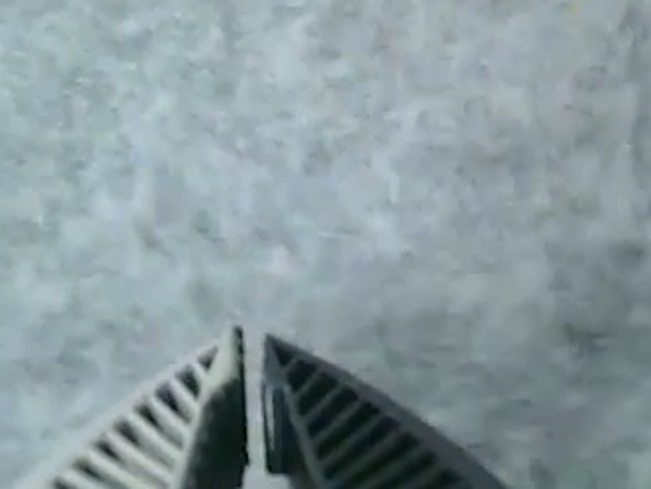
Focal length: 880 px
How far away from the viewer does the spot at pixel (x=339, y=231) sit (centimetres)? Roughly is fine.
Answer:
Roughly 18 centimetres.
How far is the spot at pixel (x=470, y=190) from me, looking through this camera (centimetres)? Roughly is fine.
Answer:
The camera is 18 centimetres from the spot at pixel (x=470, y=190).
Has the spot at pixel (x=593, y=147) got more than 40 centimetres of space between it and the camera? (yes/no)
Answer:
No.
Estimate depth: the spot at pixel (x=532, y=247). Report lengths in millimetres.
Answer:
Roughly 178 millimetres from the viewpoint.
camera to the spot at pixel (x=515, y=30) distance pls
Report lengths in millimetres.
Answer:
199 millimetres.
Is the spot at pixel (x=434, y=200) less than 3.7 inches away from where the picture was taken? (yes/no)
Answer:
No.
